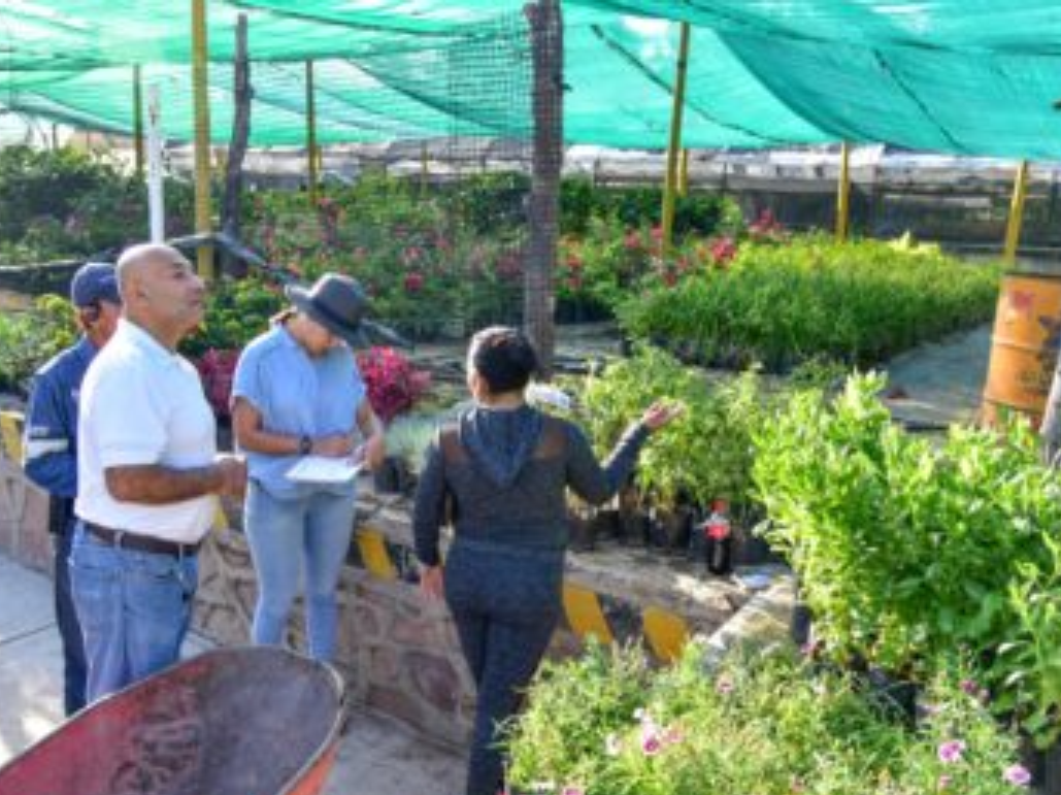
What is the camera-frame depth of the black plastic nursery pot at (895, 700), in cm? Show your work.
Opposite edges: (866, 671), (917, 713)
Actual size across the view ≈ 17.0 cm
Size in pixels = √((917 - 866)² + (713 - 671)²) = 66 px
Focal length ≈ 1080 px
Depth = focal length · actual size / size in pixels = 1080 · 17.0 / 66 = 278.2 cm
